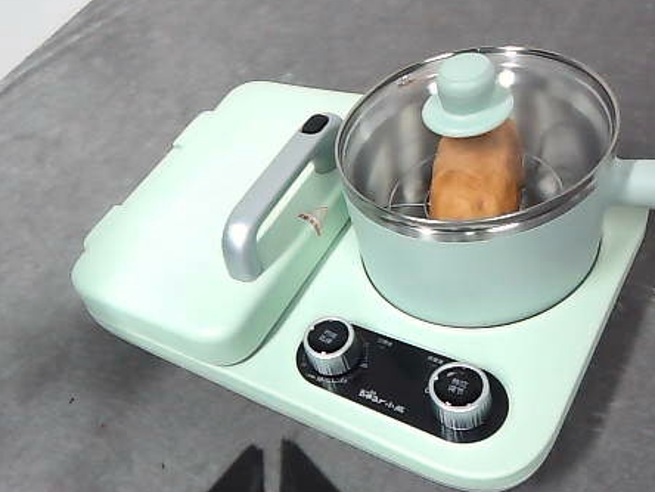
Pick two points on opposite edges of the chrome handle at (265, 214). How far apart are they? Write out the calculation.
Physical span ~ 13.3 cm
Edges: (227, 270), (335, 115)
Apparent span = sqrt((335 - 227)**2 + (270 - 115)**2) = 189 px
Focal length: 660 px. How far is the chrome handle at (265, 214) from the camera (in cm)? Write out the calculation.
Depth = focal length * physical span / apparent span = 660 * 13.3 / 189 = 46.4 cm
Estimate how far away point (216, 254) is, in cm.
46.4
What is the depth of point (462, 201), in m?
0.376
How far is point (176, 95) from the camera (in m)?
0.776
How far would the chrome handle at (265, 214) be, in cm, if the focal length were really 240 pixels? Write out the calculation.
Depth = focal length * physical span / apparent span = 240 * 13.3 / 189 = 16.9 cm
